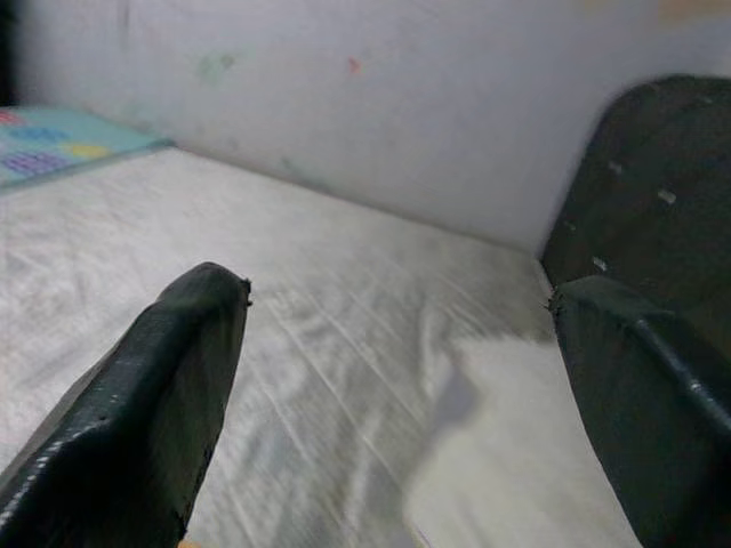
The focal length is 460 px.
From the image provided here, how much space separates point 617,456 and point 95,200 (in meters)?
1.197

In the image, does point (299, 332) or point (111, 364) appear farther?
point (299, 332)

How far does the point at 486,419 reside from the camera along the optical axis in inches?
19.95

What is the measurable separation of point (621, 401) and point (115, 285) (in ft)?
2.805

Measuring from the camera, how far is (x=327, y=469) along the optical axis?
0.571m

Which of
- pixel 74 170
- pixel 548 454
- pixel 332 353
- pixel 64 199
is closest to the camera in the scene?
pixel 548 454

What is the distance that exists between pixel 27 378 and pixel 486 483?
55.6 centimetres

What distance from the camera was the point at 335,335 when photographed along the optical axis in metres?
0.820

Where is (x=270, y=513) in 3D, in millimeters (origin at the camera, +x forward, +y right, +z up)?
(503, -105, -261)

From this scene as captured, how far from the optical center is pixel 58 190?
1065mm

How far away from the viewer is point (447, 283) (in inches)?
43.30

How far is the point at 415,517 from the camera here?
0.436 meters

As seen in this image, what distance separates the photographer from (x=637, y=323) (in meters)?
0.075

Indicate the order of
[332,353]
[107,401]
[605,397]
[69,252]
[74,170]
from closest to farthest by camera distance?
[107,401], [605,397], [332,353], [69,252], [74,170]

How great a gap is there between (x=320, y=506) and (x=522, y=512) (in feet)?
0.763

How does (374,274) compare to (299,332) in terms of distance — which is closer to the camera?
(299,332)

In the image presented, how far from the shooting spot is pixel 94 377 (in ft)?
0.205

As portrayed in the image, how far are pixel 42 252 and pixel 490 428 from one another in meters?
0.809

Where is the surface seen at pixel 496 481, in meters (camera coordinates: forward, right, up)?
(0.429, 0.117, -0.193)

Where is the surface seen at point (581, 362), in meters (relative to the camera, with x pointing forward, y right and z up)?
(0.092, 0.042, -0.018)

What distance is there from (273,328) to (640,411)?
29.60 inches

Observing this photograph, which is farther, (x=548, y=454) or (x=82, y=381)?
(x=548, y=454)

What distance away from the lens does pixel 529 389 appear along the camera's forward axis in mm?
545
